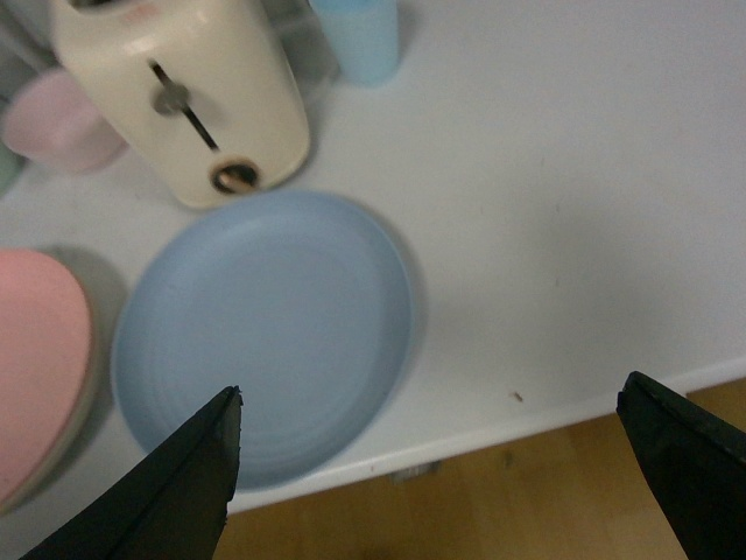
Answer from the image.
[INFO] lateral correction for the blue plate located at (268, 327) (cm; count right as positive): -8.6
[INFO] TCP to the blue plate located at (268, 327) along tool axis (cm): 20.6
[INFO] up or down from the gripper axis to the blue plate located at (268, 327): down
